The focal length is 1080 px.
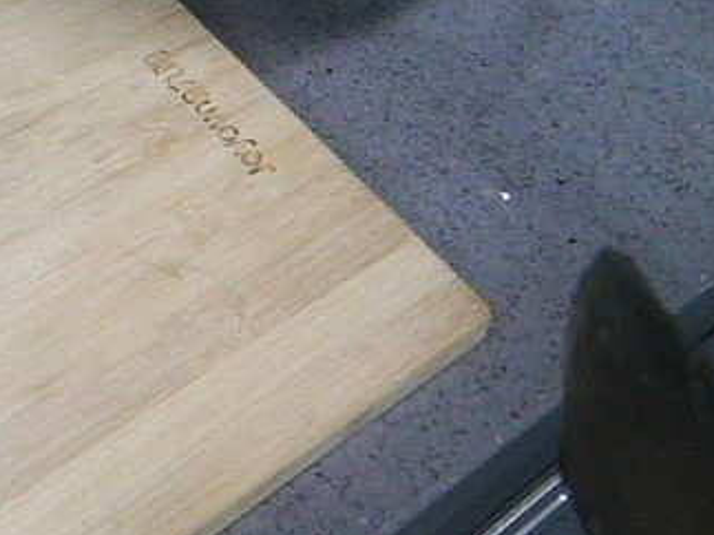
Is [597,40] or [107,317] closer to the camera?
[107,317]

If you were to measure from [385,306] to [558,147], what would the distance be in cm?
11.0

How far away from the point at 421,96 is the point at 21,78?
15.1cm

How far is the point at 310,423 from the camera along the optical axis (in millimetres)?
319

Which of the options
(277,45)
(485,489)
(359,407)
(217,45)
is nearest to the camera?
(359,407)

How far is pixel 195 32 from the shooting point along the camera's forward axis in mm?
399

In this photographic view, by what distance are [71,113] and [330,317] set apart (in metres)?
0.118

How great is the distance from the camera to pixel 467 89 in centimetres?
42.2

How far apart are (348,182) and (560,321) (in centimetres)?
8.2

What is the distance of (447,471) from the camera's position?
13.06 inches

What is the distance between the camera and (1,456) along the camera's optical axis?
29.8 centimetres

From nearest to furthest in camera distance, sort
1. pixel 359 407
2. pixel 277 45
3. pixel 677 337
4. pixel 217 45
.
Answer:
pixel 677 337, pixel 359 407, pixel 217 45, pixel 277 45

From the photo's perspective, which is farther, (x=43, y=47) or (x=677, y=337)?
(x=43, y=47)

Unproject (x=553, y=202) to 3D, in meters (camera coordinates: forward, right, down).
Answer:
(0.395, 0.069, -0.024)

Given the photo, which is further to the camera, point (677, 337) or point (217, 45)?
point (217, 45)

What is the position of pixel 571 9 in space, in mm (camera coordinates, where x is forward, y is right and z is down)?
(456, 89, -108)

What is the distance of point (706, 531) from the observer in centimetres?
8.8

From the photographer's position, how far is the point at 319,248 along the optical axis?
35.1 cm

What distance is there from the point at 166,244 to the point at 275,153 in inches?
2.07

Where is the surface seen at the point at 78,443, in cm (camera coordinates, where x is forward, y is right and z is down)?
(30.4, -7.8, 4.9)

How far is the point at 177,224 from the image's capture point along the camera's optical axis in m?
0.349

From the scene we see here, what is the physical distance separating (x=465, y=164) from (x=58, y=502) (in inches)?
7.44

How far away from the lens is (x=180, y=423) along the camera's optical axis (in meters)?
0.312
